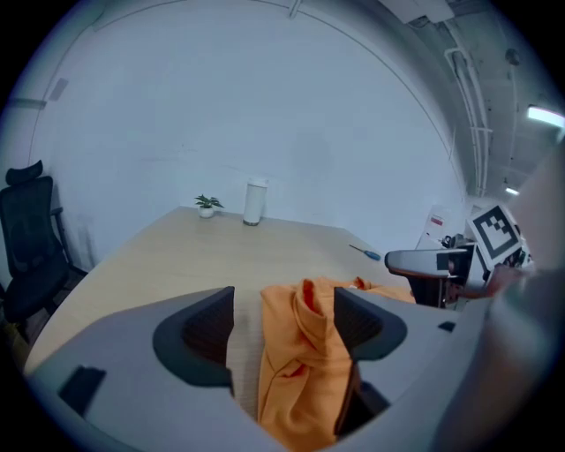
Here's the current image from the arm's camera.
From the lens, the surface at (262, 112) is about 20 inches away.
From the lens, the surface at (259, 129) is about 21 inches away.
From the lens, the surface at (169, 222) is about 15 inches away.
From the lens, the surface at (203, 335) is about 2 inches away.
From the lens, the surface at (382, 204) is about 36 inches away.
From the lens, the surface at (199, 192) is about 22 inches away.
